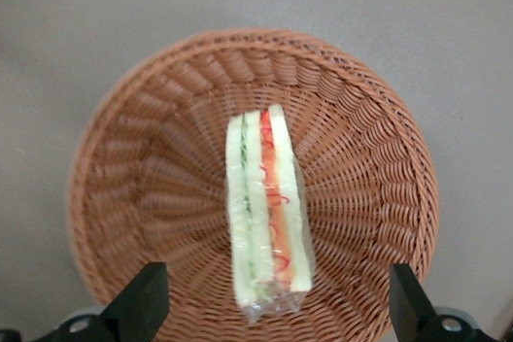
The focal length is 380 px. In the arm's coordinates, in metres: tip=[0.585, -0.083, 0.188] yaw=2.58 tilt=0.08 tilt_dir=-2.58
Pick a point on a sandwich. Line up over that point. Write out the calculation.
Sandwich: pixel (267, 202)
Where the gripper would land: (286, 211)
Error right in the picture ≈ -0.013 m
Error up in the picture ≈ 0.007 m
Picture right, in the arm's axes = (cos(yaw), sin(yaw)) = (cos(2.58), sin(2.58)) = (-0.846, 0.533)
Picture up, in the arm's axes = (-sin(yaw), cos(yaw)) = (-0.533, -0.846)
Move = error right × picture right + error up × picture up = -0.013 × (-0.846, 0.533) + 0.007 × (-0.533, -0.846) = (0.007, -0.013) m
Target = tip + move = (0.585, -0.083) + (0.007, -0.013) = (0.592, -0.096) m
Length of the move = √(0.007² + (-0.013)²) = 0.015 m
Already lined up (within 0.02 m)? 0.015 < 0.02, so yes
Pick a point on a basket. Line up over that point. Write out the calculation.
Basket: pixel (385, 153)
Where the gripper would land: (286, 211)
Error right in the picture ≈ 0.084 m
Error up in the picture ≈ 0.032 m
Picture right, in the arm's axes = (cos(yaw), sin(yaw)) = (cos(2.58), sin(2.58)) = (-0.846, 0.533)
Picture up, in the arm's axes = (-sin(yaw), cos(yaw)) = (-0.533, -0.846)
Move = error right × picture right + error up × picture up = 0.084 × (-0.846, 0.533) + 0.032 × (-0.533, -0.846) = (-0.088, 0.018) m
Target = tip + move = (0.585, -0.083) + (-0.088, 0.018) = (0.497, -0.065) m
Length of the move = √((-0.088)² + 0.018²) = 0.090 m
Already lined up (within 0.02 m)? 0.090 ≥ 0.02, so no
